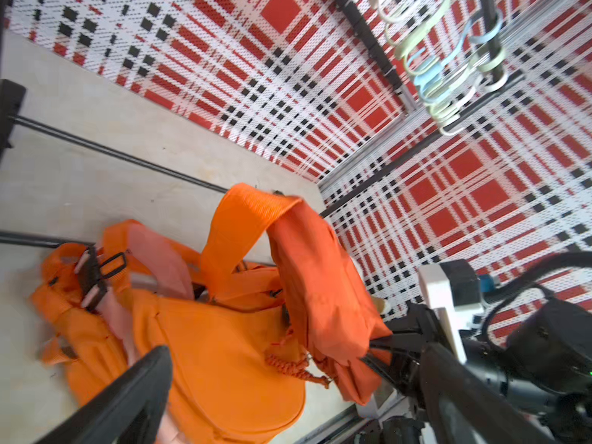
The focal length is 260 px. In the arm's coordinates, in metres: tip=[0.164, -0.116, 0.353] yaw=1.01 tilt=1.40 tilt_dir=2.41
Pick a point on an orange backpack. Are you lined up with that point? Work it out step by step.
Orange backpack: at (231, 341)
Spot straight below the gripper: below the image
Error right in the image ≈ 0.112 m
Error up in the image ≈ 0.121 m
Image right, in the arm's axes = (cos(yaw), sin(yaw)) = (cos(1.01), sin(1.01)) = (0.532, 0.847)
Image up, in the arm's axes = (-sin(yaw), cos(yaw)) = (-0.847, 0.532)
Move = error right × image right + error up × image up = 0.112 × (0.532, 0.847) + 0.121 × (-0.847, 0.532) = (-0.043, 0.159) m
New position = tip + move = (0.164, -0.116) + (-0.043, 0.159) = (0.121, 0.043) m
Length of the move = √((-0.043)² + 0.159²) = 0.165 m
Lined up (within 0.02 m)? 0.165 ≥ 0.02, so no
